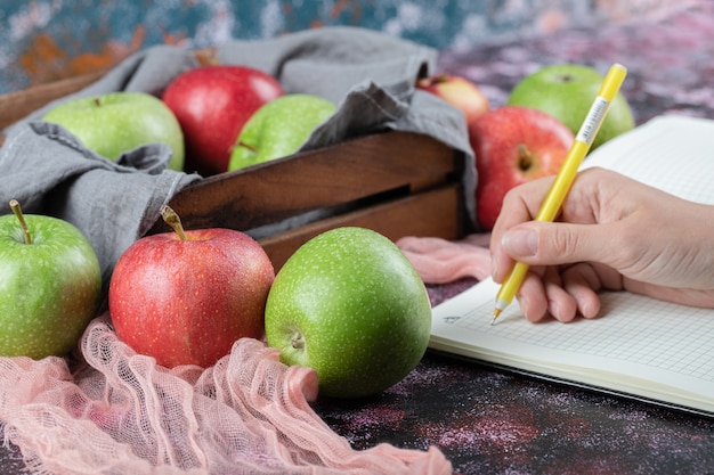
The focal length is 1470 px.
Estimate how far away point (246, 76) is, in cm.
89.7
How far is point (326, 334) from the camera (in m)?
0.65
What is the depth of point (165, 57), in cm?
96.2
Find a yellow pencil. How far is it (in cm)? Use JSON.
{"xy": [566, 175], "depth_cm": 73.6}
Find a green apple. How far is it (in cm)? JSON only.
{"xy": [349, 311], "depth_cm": 64.4}
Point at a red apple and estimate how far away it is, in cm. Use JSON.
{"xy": [189, 293], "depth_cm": 66.9}
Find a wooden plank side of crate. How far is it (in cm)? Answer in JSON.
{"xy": [318, 181], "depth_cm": 80.5}
